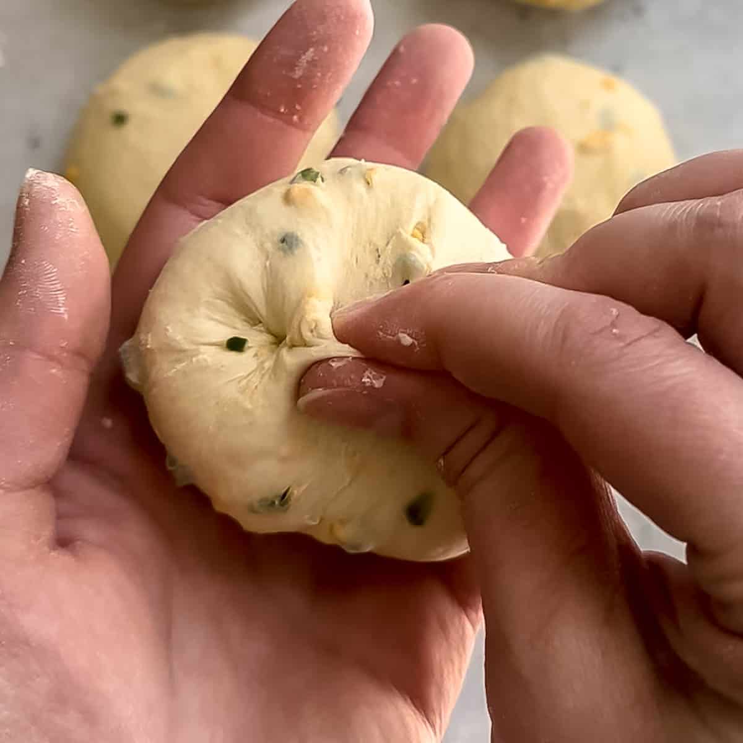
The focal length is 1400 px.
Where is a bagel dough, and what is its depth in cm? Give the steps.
Position in the image: (282, 337)
Edge pixels: (290, 530), (308, 171)
Span in the image = sqrt((308 - 290)^2 + (530 - 171)^2) = 359 px
Physical span ≈ 7.0 cm
Distance from the camera = focal length * physical span / span in the image = 1400 * 7.0 / 359 = 27.3 cm
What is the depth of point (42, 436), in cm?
26.1
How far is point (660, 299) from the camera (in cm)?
22.8
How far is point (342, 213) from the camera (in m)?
0.278
